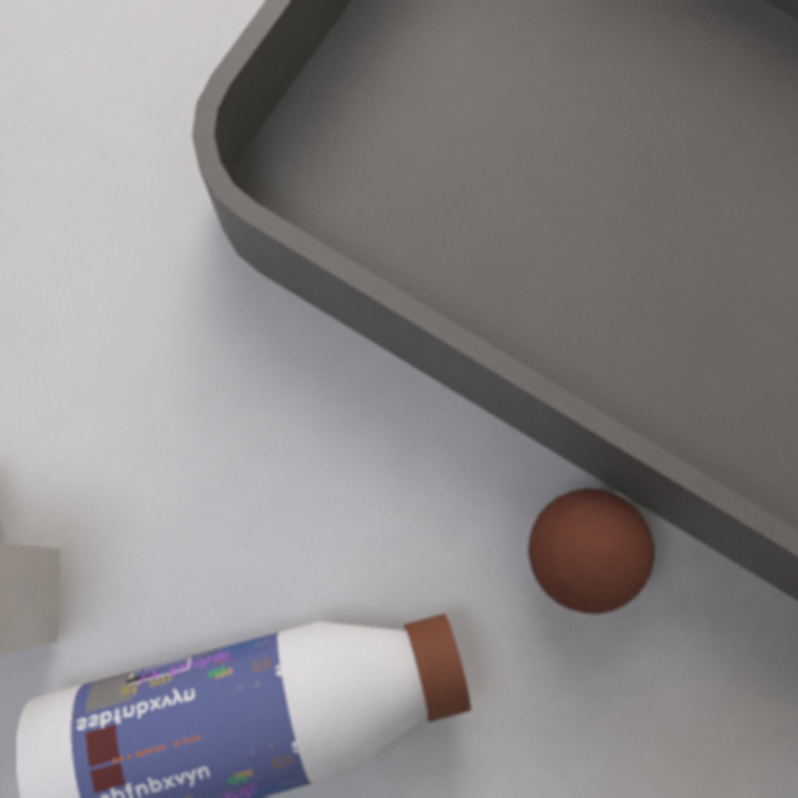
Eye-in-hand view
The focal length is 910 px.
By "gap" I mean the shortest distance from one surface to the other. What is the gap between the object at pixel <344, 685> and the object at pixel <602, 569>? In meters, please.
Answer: 0.031m
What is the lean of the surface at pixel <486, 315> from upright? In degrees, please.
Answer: 90 degrees
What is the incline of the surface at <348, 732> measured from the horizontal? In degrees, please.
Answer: 30 degrees
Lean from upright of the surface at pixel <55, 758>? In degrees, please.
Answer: 75 degrees
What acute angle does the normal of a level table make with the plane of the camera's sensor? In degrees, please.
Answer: 79 degrees
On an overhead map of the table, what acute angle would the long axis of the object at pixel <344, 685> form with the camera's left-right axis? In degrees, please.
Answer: 14 degrees
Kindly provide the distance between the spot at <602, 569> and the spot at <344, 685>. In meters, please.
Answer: 0.083m
